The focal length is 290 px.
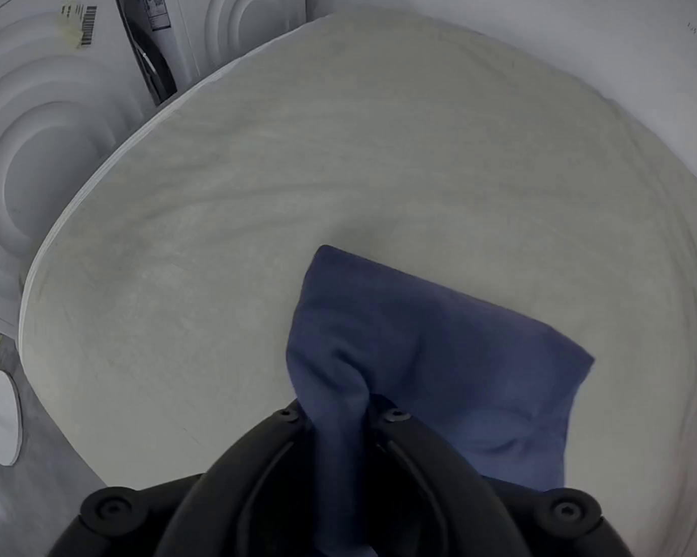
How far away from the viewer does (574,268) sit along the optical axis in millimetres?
233

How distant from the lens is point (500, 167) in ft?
0.934

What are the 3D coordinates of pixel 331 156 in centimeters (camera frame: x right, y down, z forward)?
(-1.7, -12.4, 27.6)

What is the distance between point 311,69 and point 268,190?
0.881ft

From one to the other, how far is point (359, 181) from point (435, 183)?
0.076m

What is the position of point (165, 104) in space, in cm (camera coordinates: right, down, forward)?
(-28.2, -26.9, 33.0)

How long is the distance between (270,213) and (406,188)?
0.420 ft

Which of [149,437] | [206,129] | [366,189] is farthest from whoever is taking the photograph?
[206,129]

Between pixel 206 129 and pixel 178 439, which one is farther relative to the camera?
pixel 206 129

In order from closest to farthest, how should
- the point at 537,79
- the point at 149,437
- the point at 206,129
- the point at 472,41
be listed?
the point at 149,437 → the point at 206,129 → the point at 537,79 → the point at 472,41

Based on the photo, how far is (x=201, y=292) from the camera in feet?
0.692

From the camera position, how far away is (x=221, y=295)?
210 millimetres

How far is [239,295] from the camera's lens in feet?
0.693

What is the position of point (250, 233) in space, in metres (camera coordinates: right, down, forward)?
(-0.083, -0.039, 0.235)

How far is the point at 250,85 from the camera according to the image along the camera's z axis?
0.345 meters

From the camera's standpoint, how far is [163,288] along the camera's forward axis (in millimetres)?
210

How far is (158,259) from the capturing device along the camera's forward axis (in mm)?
221

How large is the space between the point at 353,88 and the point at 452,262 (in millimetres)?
283

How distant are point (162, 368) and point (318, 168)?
0.228 meters

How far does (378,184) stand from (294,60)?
324 mm

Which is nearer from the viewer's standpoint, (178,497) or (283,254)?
(178,497)

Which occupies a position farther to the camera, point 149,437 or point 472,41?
point 472,41

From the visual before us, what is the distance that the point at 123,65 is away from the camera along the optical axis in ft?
1.047
